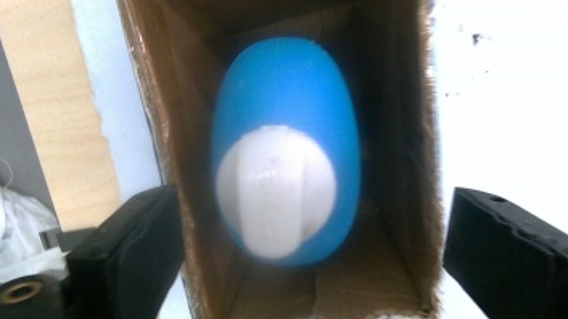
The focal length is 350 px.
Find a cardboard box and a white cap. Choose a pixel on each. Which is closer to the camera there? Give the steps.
Cardboard box: pixel (258, 302), depth ≈ 16.6 cm
White cap: pixel (275, 181), depth ≈ 8.8 cm
Depths: 8.8 < 16.6
Closer: white cap
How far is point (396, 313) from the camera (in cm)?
13.2
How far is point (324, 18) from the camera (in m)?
0.255
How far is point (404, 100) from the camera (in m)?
0.135
